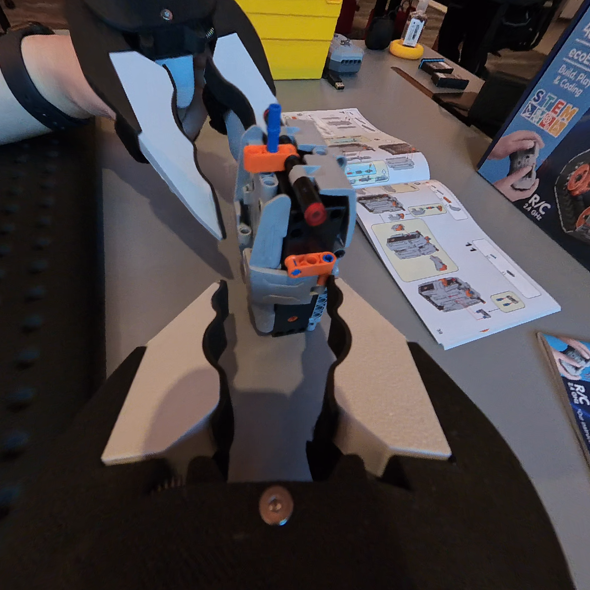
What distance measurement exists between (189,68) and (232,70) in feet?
0.106

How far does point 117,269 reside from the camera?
0.211 m

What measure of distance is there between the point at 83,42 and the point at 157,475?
0.640ft

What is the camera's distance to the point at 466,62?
2052 millimetres

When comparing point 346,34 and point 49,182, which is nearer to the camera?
point 49,182

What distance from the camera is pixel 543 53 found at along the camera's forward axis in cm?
393.7

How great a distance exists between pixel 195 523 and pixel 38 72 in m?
0.305

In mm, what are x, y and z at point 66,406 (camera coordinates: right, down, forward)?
(-113, 55, 135)

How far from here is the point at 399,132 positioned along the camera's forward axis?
41.0 cm

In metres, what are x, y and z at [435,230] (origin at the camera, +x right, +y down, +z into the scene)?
(0.134, -0.061, 0.284)

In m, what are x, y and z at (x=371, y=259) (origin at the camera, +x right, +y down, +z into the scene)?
(0.067, -0.030, 0.255)

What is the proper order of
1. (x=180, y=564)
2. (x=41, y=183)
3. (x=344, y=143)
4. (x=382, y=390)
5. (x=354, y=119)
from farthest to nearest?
1. (x=354, y=119)
2. (x=344, y=143)
3. (x=41, y=183)
4. (x=382, y=390)
5. (x=180, y=564)

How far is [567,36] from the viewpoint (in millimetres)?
273

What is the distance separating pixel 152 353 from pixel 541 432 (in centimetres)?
23.0

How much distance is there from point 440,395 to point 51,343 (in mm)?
187

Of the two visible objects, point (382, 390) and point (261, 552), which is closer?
point (261, 552)

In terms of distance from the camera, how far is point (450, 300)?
0.237 meters

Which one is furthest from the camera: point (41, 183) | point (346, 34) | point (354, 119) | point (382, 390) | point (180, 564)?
point (346, 34)

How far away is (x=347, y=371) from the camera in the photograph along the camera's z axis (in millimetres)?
82

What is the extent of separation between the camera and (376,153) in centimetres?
33.3

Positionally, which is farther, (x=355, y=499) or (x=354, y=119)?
(x=354, y=119)

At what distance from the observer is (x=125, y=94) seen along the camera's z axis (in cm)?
14.5

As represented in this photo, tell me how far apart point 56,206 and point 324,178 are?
21.6cm
